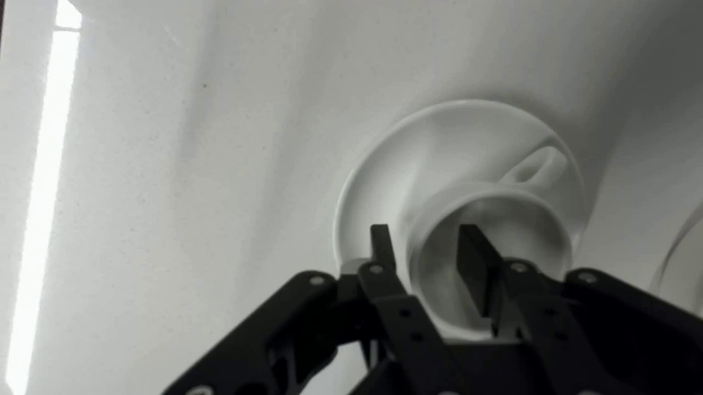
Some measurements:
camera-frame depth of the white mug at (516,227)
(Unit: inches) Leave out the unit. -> 7.8
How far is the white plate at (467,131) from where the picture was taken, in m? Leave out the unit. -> 0.186
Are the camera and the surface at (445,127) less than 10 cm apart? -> no
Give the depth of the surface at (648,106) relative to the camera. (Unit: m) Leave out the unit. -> 0.196
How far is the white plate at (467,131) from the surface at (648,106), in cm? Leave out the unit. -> 9.3
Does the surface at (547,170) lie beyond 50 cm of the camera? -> no
